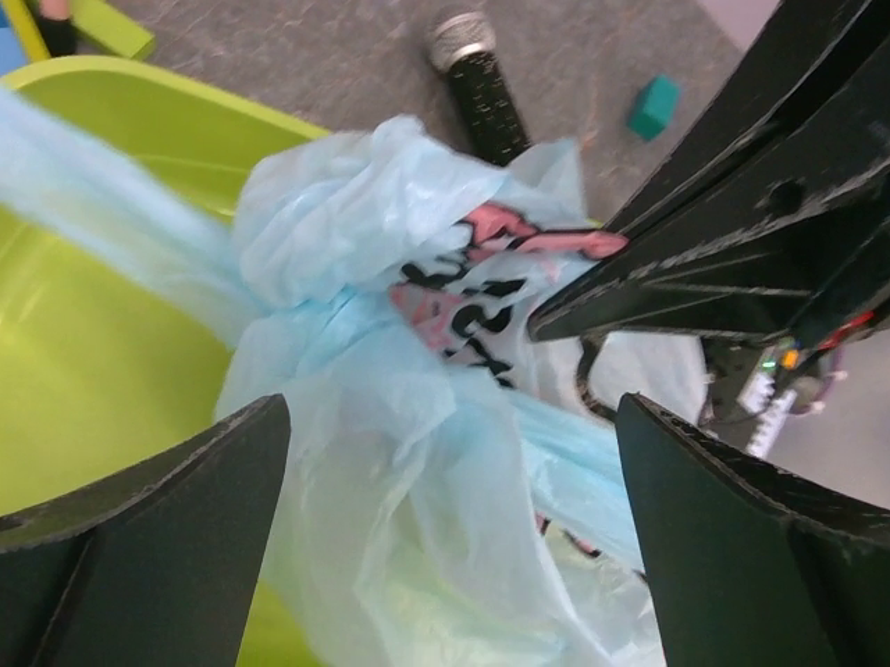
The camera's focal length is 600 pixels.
Q1. How much more forward travel do the fingers need to be level with the lime-green plastic tub located at (14, 346)?
A1. 11.4 cm

Q2. Gripper aimed at the light-blue translucent plastic bag located at (390, 459), within 2 cm? Reply YES or NO.
A2. NO

Q3. Tell me the distance from the viewpoint to the light-blue translucent plastic bag located at (390, 459).
A3. 17.7 cm

Q4. For alignment with the lime-green plastic tub located at (14, 346), what lateral step should the arm take?
A4. left 23.0 cm

